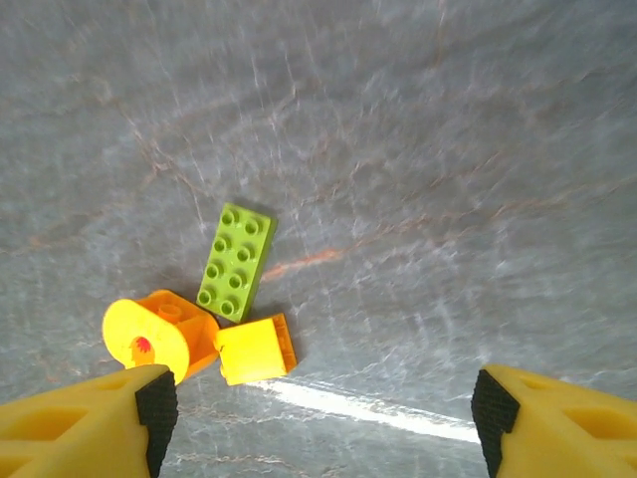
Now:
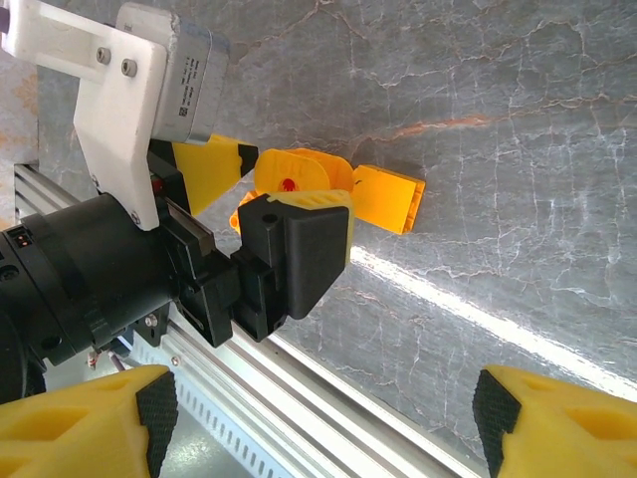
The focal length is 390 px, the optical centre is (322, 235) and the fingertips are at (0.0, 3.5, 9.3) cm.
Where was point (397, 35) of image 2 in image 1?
[238, 188]
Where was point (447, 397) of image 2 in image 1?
out of view
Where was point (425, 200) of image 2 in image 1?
[303, 339]
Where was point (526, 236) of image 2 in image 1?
[406, 354]
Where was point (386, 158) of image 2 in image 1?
[255, 305]
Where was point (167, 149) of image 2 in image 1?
out of view
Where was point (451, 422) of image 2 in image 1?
out of view
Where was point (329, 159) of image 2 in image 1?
[193, 314]
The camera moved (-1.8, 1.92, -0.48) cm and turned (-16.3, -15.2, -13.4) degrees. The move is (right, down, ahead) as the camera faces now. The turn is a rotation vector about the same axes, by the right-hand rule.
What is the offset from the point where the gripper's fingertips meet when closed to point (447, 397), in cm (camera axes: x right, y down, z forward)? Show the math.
Match in image 1: out of view, so can't triangulate
Estimated depth ≈ 24.0 cm
Right of the camera = (x − centre x) × depth ÷ focal length = (447 − 322) × 24.0 ÷ 390 = 7.7 cm
Down from the camera = (y − centre y) × depth ÷ focal length = (397 − 235) × 24.0 ÷ 390 = 10.0 cm
From the fingertips = (right, down, depth) − fingertips = (7.7, 10.0, 24.0) − (0.0, 3.5, 9.3) = (7.7, 6.5, 14.7) cm
Between the fingers? no
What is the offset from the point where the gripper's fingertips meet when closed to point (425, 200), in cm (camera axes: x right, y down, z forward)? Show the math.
Match in image 1: (303, 339)
Lens distortion: small
Corrected for the turn = (303, 339) rotated by (16.3, 15.2, 13.4) degrees = (396, 232)
Disparity in y = 232 − 200 = 32 px
Pixels from centre = 232 − 235 = -3 px
Depth = (focal length × move down − pixels from centre × move ahead) ÷ disparity = (390 × 1.92 − (-3) × (-0.48)) ÷ 32 = (748.8 − 1.44) ÷ 32 = 747.36 ÷ 32 = 23.4 cm
Right of the camera = (x − centre x) × depth ÷ focal length = (425 − 322) × 23.4 ÷ 390 = 6.2 cm
Down from the camera = (y − centre y) × depth ÷ focal length = (200 − 235) × 23.4 ÷ 390 = -2.1 cm
From the fingertips = (right, down, depth) − fingertips = (6.2, -2.1, 23.4) − (0.0, 3.5, 9.3) = (6.2, -5.6, 14.1) cm
Between the fingers? no
